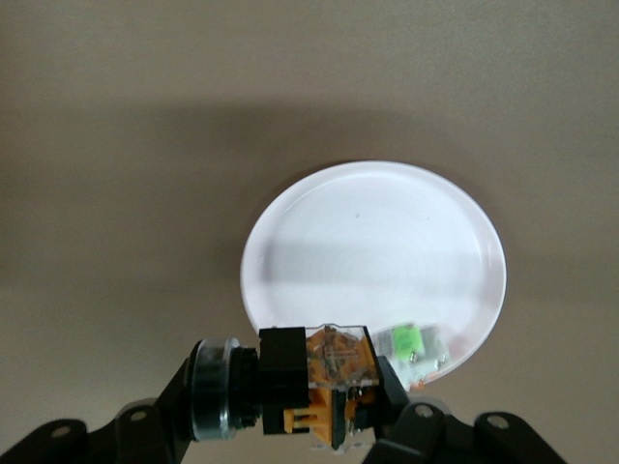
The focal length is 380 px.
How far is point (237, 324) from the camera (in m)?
0.31
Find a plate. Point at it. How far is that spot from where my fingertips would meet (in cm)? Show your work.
Where the fingertips would meet: at (286, 369), depth ≈ 16.4 cm
Plate: at (381, 246), depth ≈ 26.9 cm
Forward = object depth − fingertip depth = 26.9 − 16.4 = 10.5 cm
Right of the fingertips ≈ 6.1 cm
Down from the fingertips ≈ -5.1 cm
Distance = √(forward² + right² + down²) = √(10.5² + 6.1² + (-5.1)²) = 13.2 cm
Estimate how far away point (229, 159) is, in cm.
26.0
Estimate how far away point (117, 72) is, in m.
0.25
